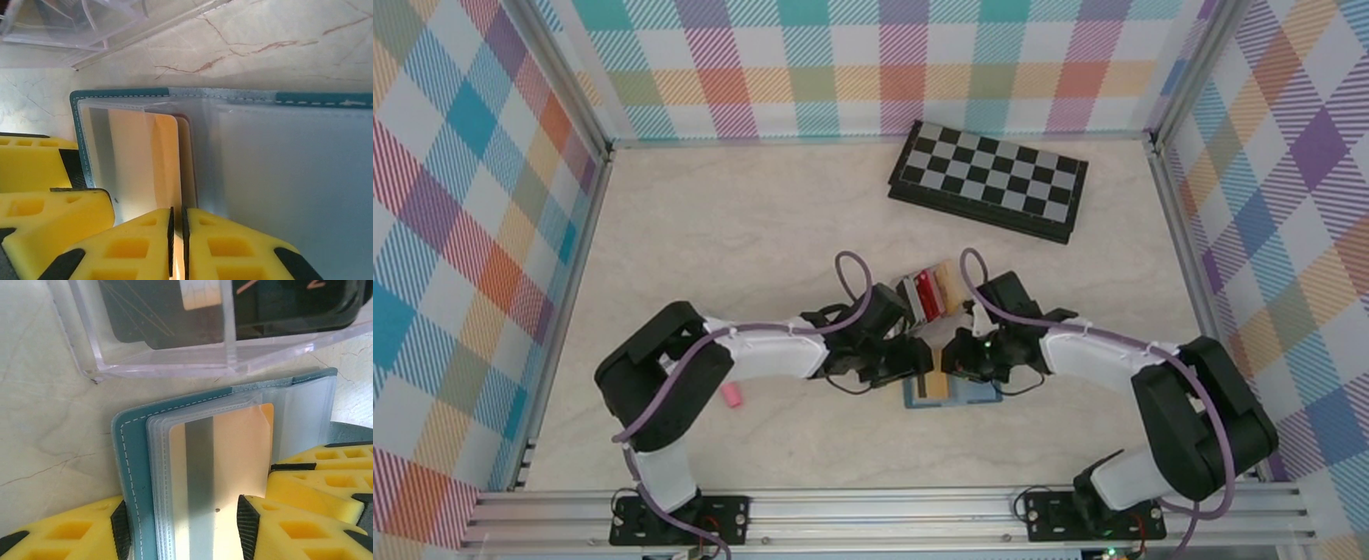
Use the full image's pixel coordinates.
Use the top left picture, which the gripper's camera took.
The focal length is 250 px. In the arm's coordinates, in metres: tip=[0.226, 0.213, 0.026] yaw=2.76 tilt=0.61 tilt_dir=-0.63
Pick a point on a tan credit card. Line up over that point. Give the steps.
Tan credit card: pixel (162, 157)
Going straight down, the gripper lands at: (190, 209)
Offset right in the picture ≈ -0.010 m
Offset up in the picture ≈ 0.021 m
Picture right, in the arm's axes = (cos(yaw), sin(yaw)) = (cos(2.76), sin(2.76)) = (-0.928, 0.372)
Picture up, in the arm's axes = (-sin(yaw), cos(yaw)) = (-0.372, -0.928)
Move = offset right × picture right + offset up × picture up = -0.010 × (-0.928, 0.372) + 0.021 × (-0.372, -0.928) = (0.001, -0.023) m
New position = tip + move = (0.226, 0.213) + (0.001, -0.023) = (0.227, 0.190) m
Distance to move = √(0.001² + (-0.023)²) = 0.023 m
Lined up already (within 0.02 m)? 0.023 ≥ 0.02, so no
